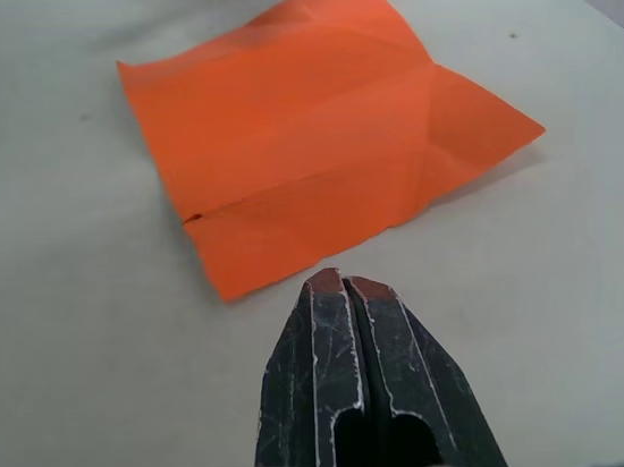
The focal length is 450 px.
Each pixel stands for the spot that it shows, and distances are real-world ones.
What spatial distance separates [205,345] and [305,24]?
0.17m

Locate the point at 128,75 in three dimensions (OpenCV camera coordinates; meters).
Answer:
(-0.087, -0.075, 0.210)

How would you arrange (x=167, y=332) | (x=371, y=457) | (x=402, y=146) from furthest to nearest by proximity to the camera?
(x=402, y=146) > (x=167, y=332) > (x=371, y=457)

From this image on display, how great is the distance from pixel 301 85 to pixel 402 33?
64 millimetres

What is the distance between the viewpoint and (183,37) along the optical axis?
227 mm

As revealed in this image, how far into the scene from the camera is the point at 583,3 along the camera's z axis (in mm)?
254

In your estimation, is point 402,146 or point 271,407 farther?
point 402,146

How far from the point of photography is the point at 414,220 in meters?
0.17

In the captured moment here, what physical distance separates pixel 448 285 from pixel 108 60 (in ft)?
0.62

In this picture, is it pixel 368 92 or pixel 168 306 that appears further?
pixel 368 92

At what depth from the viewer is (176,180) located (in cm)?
17.6

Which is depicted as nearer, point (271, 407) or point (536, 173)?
point (271, 407)

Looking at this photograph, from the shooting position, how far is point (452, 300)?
0.15m

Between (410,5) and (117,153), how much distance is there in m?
0.17

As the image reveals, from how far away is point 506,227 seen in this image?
6.52 inches

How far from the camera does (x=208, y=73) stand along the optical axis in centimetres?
20.9

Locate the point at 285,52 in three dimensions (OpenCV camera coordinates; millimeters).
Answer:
(-13, -88, 215)

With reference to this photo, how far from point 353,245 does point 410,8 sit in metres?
0.16

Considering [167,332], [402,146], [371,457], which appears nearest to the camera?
[371,457]

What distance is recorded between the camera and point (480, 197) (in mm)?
173

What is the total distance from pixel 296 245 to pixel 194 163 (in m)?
0.06

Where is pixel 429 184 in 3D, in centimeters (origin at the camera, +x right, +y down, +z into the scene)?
(4.6, -1.9, 17.5)

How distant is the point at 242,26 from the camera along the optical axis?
23.0 centimetres
